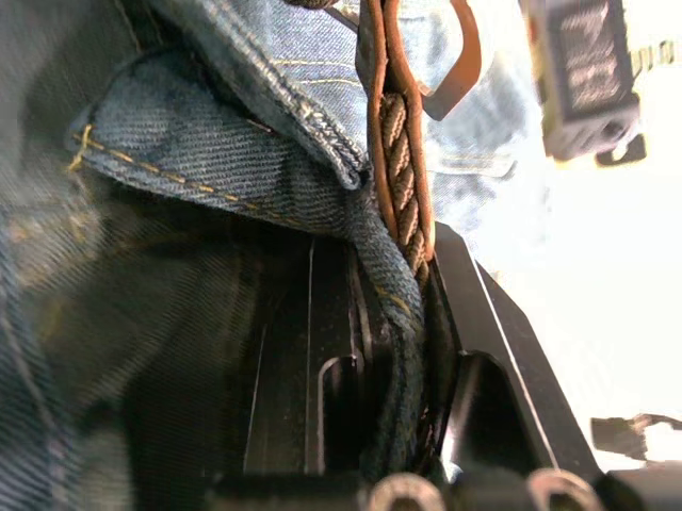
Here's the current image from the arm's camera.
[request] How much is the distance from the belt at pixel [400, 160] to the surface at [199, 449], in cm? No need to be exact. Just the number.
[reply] 6
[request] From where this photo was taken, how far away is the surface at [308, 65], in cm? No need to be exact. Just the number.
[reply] 11
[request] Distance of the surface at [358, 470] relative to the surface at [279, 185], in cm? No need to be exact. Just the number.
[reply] 5
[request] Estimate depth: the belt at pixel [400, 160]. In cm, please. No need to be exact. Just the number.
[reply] 6
